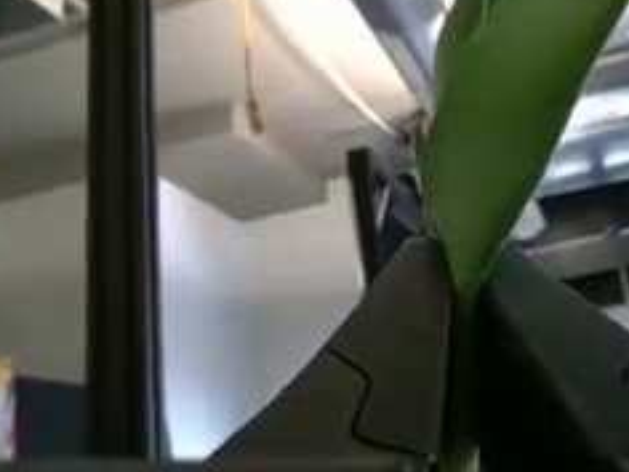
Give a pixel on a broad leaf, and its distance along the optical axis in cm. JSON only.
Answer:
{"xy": [569, 1], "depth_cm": 8.9}

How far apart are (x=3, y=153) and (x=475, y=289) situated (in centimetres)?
510.2

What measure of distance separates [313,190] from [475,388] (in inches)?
194.05

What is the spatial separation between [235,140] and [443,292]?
4342 mm

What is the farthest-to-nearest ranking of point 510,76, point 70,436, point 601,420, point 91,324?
point 70,436 → point 91,324 → point 510,76 → point 601,420

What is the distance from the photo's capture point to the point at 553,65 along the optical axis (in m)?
0.090

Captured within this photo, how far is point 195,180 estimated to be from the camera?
4.810m

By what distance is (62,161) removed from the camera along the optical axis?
16.029 ft

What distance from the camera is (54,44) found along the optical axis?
3883 mm

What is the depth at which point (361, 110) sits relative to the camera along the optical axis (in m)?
4.360

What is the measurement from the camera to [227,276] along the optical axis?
517.9cm

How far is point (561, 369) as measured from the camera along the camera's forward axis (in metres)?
0.072

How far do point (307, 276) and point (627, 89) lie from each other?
6.856ft

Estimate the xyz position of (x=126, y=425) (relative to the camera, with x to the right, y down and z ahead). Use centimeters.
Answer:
(-10.5, 10.6, 52.0)

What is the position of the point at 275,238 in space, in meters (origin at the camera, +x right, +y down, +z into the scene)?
(-0.216, 0.004, 5.202)

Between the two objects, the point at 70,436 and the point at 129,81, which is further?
the point at 70,436

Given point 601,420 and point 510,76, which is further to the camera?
point 510,76

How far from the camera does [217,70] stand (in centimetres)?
394.3
